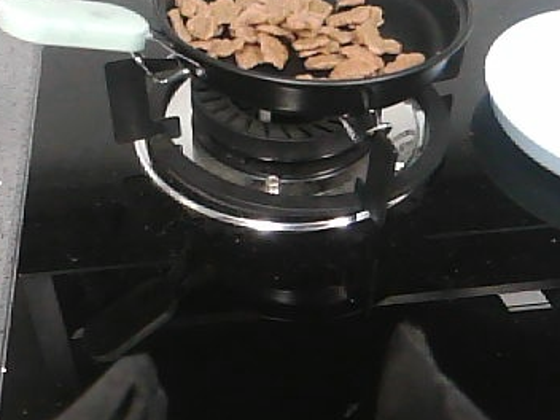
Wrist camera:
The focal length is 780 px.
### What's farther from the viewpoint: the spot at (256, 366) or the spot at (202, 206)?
The spot at (202, 206)

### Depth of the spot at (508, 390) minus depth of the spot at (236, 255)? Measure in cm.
-5.5 cm

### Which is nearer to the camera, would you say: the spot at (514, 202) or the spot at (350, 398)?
The spot at (350, 398)

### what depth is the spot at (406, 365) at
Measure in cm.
11.5 cm

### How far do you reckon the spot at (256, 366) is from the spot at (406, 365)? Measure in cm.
23.4 cm

